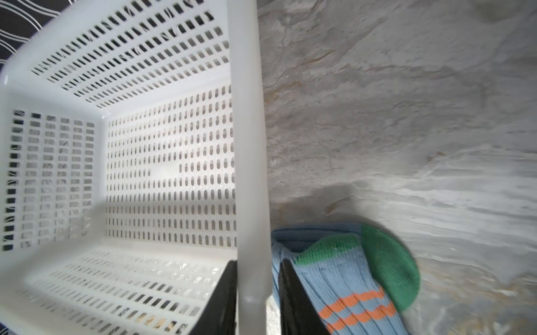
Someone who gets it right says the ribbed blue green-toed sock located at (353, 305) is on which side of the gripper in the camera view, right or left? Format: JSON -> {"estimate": "right"}
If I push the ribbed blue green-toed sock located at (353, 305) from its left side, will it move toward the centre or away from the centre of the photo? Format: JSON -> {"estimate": "away from the centre"}
